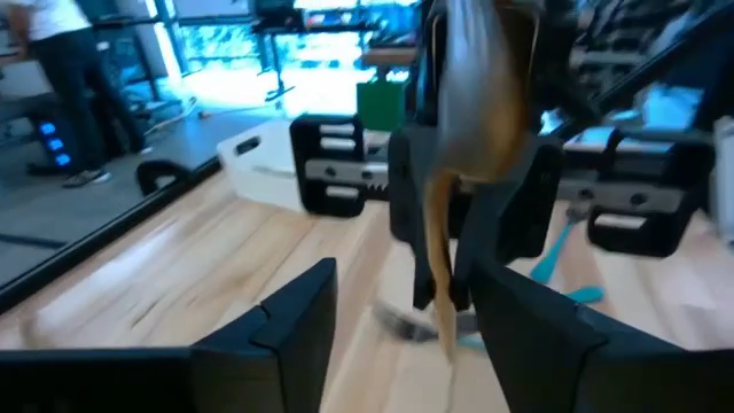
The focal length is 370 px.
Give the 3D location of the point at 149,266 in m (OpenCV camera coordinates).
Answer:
(-0.261, 0.067, 0.435)

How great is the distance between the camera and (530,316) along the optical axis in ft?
0.241

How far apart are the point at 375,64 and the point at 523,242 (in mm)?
1861

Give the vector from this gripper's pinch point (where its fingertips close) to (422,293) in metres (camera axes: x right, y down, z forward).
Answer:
(0.008, 0.009, 0.017)

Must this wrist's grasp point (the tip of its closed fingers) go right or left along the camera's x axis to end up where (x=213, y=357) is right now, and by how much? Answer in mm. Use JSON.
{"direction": "left", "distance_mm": 27}

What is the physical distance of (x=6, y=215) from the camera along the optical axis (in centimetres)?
237.4

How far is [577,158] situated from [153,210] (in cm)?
55.9

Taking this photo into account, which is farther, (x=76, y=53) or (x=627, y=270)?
(x=76, y=53)

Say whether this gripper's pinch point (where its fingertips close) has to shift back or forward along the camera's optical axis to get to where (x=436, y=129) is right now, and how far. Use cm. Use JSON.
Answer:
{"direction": "forward", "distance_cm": 5.4}

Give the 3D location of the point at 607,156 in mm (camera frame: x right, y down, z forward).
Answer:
(106, -24, 166)

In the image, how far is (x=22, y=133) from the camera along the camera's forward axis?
289.8 cm

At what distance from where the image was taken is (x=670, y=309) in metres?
0.338

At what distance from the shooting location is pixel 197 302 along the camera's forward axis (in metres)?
0.379

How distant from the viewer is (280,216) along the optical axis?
1.699ft

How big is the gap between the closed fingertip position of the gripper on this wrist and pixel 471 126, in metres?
0.077

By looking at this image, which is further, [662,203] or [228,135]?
[228,135]

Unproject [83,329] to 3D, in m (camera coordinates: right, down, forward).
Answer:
(-0.277, 0.115, 0.355)

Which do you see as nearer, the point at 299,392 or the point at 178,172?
the point at 299,392

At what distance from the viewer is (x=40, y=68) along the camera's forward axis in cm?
253.7

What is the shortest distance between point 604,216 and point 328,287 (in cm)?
15.1

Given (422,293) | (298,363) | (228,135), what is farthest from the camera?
(228,135)

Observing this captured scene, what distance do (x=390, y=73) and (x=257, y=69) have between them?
104.62 inches

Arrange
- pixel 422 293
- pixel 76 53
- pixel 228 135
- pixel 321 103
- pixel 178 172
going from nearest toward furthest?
pixel 422 293 < pixel 178 172 < pixel 76 53 < pixel 228 135 < pixel 321 103

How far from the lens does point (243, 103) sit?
4077mm

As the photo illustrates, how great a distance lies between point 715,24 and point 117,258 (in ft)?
2.483

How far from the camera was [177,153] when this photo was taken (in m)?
3.091

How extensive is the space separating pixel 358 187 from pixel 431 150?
58 mm
